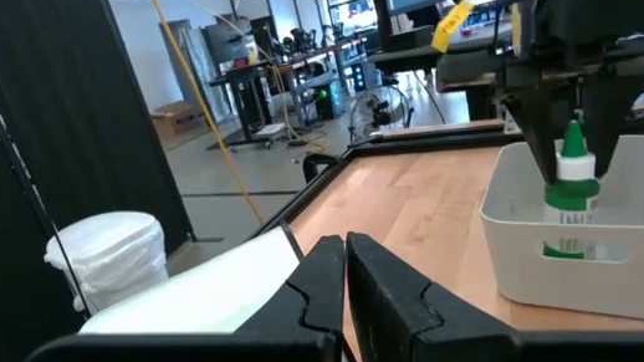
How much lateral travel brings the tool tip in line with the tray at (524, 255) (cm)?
right by 16.1 centimeters
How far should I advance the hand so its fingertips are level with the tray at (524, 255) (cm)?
around 17.4 centimeters
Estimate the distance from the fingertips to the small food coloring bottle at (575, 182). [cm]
around 24.4 centimeters
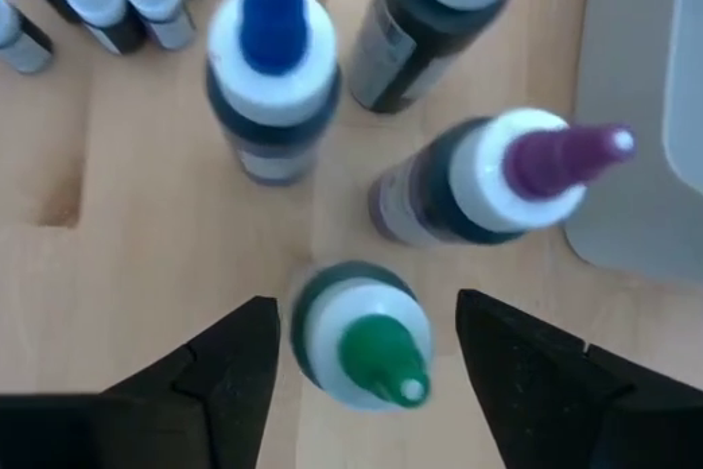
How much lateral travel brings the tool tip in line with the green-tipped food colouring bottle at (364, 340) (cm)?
left by 0.4 centimeters
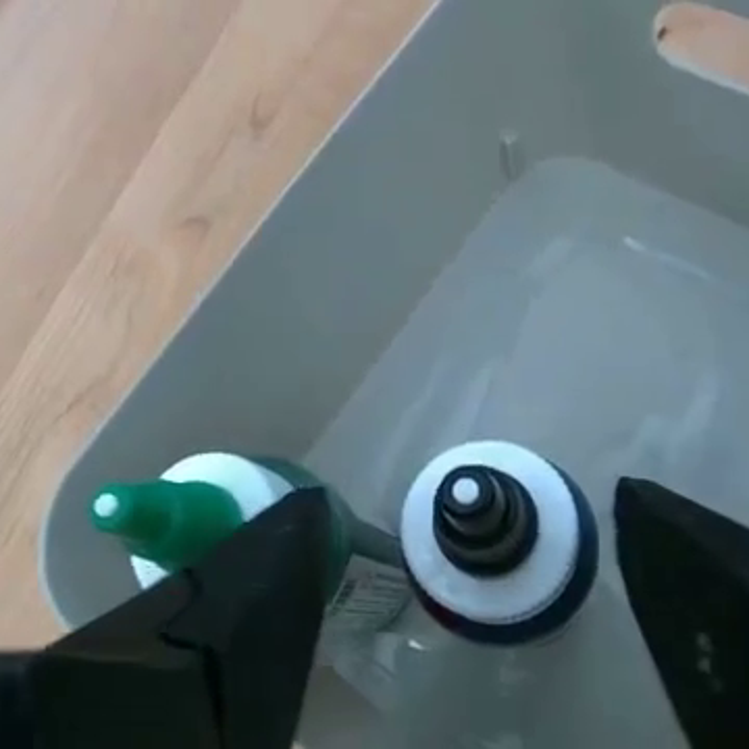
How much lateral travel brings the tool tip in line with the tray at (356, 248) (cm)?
left by 2.3 centimeters
